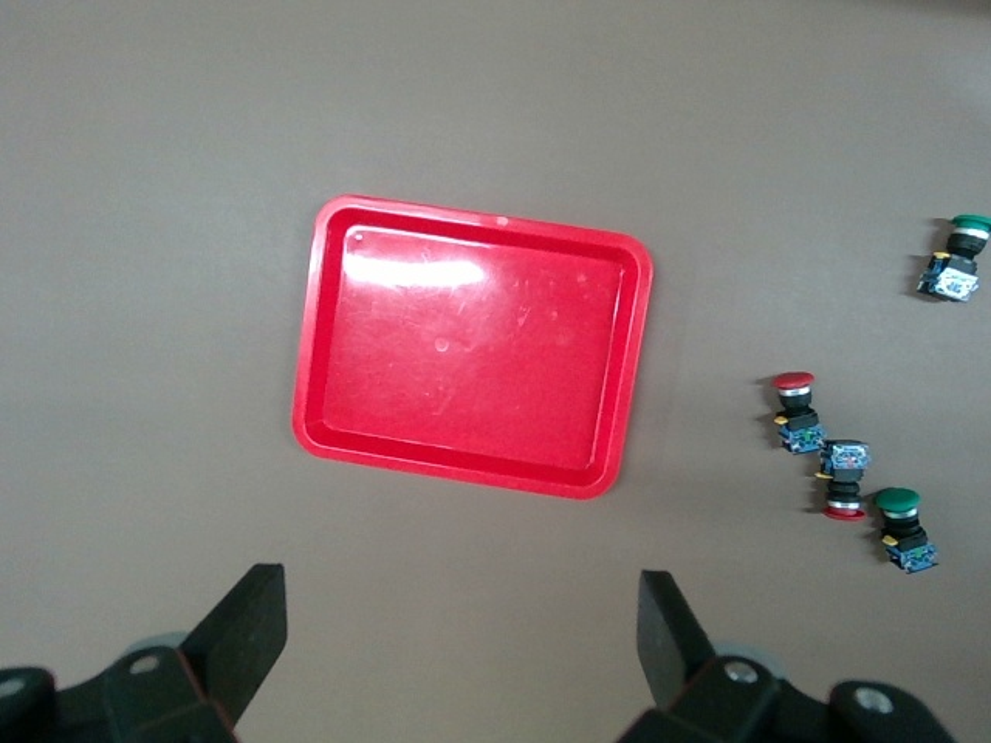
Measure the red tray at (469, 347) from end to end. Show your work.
True size ≈ 33.3 cm
Edge pixels: (304, 319), (634, 372)
Apparent size = √((634 - 304)² + (372 - 319)²) = 334 px
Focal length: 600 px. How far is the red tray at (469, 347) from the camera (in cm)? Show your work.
Distance from the camera = focal length × true size / apparent size = 600 × 33.3 / 334 = 59.8 cm
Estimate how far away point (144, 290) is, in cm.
63.1
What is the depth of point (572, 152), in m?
0.598
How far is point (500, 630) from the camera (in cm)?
65.3
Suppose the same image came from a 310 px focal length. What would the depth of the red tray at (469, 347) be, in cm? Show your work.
Distance from the camera = focal length × true size / apparent size = 310 × 33.3 / 334 = 30.9 cm
